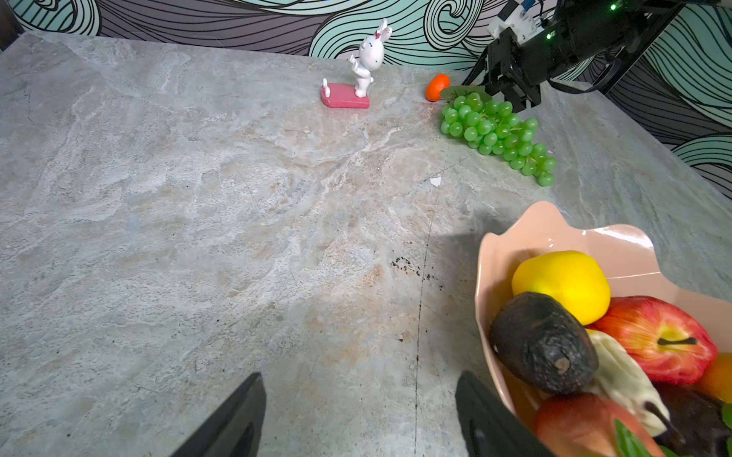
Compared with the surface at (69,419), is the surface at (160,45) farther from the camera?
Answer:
yes
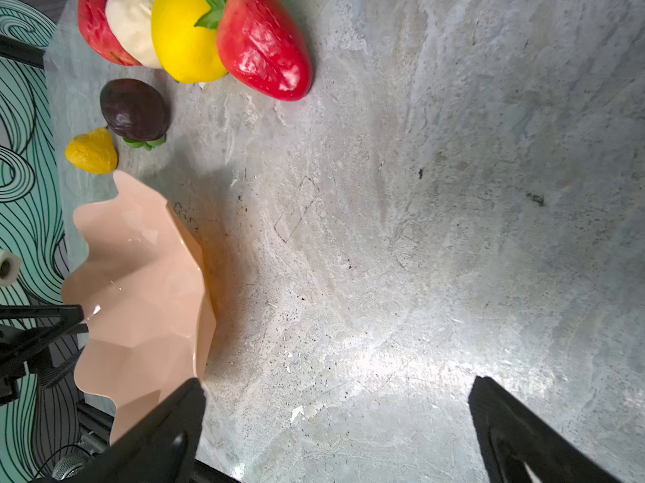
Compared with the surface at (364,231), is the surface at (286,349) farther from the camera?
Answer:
yes
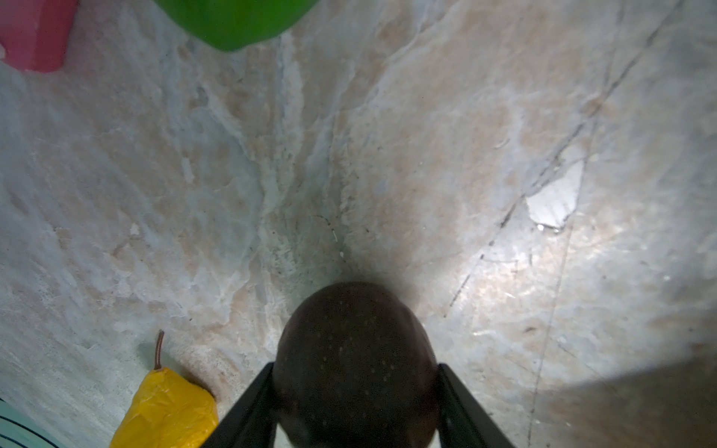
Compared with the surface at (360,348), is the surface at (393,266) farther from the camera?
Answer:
yes
